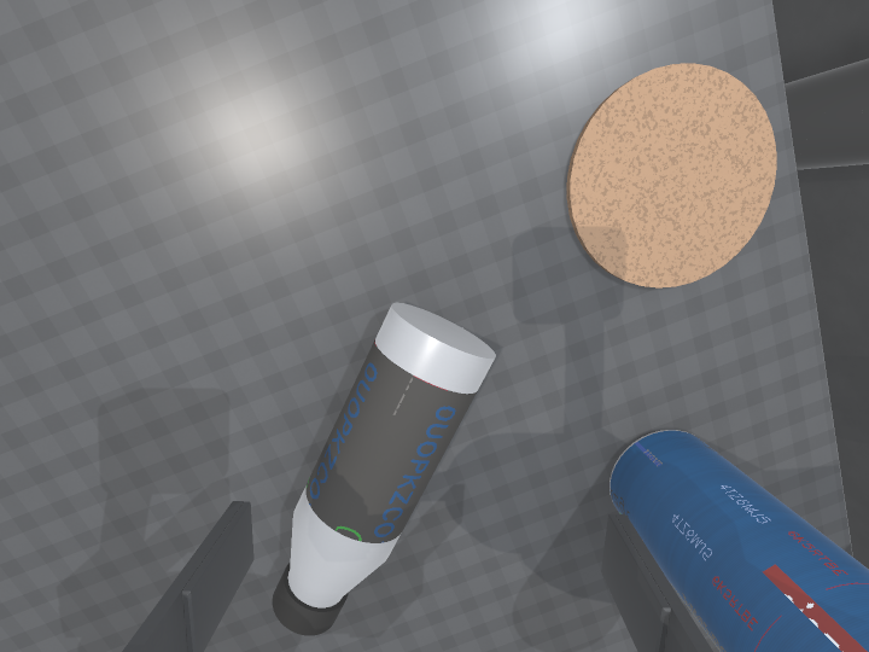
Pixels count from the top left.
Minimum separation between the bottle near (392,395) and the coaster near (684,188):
58 millimetres
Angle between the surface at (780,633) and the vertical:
0°
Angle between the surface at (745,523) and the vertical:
0°
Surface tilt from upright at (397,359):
51°
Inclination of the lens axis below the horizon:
74°
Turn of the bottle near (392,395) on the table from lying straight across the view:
64°
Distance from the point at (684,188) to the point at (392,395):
146 millimetres
